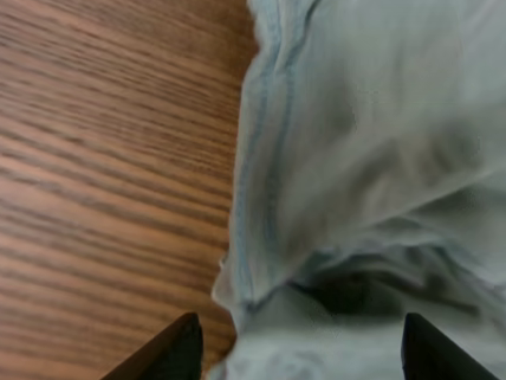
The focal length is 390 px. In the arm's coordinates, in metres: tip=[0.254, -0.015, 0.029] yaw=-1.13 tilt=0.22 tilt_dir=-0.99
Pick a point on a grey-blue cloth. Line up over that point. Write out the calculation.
Grey-blue cloth: pixel (459, 185)
Where the gripper would land: (279, 251)
Offset right in the image ≈ 0.065 m
Offset up in the image ≈ 0.018 m
Image right, in the arm's axes = (cos(yaw), sin(yaw)) = (cos(-1.13), sin(-1.13)) = (0.427, -0.904)
Image up, in the arm's axes = (-sin(yaw), cos(yaw)) = (0.904, 0.427)
Move = offset right × image right + offset up × image up = 0.065 × (0.427, -0.904) + 0.018 × (0.904, 0.427) = (0.044, -0.051) m
Goal = tip + move = (0.254, -0.015) + (0.044, -0.051) = (0.298, -0.066) m
Distance to move = √(0.044² + (-0.051)²) = 0.067 m
Already lined up (within 0.02 m)? 0.067 ≥ 0.02, so no
